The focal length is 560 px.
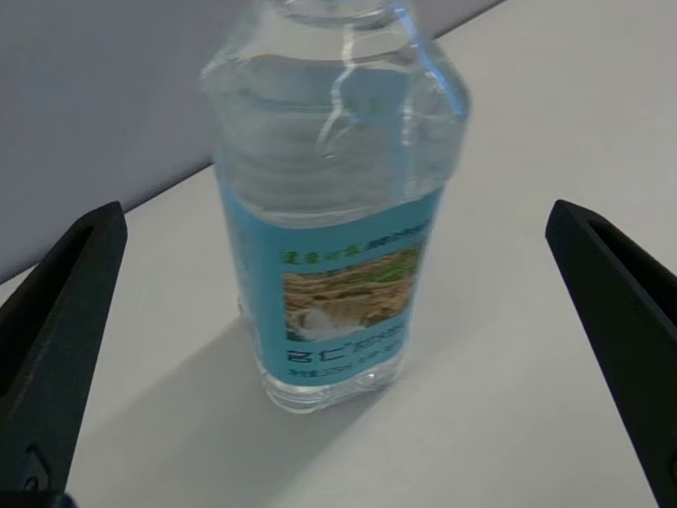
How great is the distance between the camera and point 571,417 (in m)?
0.216

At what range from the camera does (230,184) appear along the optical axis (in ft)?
0.439

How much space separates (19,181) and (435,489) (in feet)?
0.657

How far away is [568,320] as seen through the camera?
0.243 metres

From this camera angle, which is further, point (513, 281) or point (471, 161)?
point (471, 161)

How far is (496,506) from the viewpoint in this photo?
0.637ft

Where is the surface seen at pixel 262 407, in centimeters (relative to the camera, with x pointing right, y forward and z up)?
(-2.9, 21.2, -5.8)

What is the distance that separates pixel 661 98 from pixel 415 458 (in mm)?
274

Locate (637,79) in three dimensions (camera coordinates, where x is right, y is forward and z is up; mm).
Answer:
(185, 357, 109)

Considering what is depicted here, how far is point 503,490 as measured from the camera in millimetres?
198

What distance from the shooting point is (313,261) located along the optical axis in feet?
0.460

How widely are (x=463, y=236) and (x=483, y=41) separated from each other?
0.177 meters

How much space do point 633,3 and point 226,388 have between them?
40.2 centimetres

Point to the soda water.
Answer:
(338, 219)

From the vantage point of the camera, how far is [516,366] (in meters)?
0.228

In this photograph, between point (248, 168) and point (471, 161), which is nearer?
point (248, 168)

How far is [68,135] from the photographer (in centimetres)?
22.6

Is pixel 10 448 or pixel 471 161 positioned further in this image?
pixel 471 161
